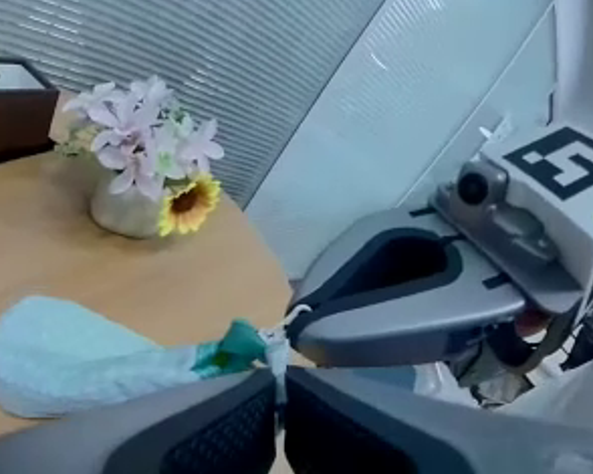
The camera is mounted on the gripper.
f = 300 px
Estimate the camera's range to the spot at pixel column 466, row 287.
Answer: 5.0 inches.
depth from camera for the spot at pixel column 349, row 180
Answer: 59.5 inches.
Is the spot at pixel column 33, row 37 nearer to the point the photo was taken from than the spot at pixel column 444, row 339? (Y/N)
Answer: N.
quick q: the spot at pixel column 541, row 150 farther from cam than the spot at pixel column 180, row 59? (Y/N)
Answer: N.
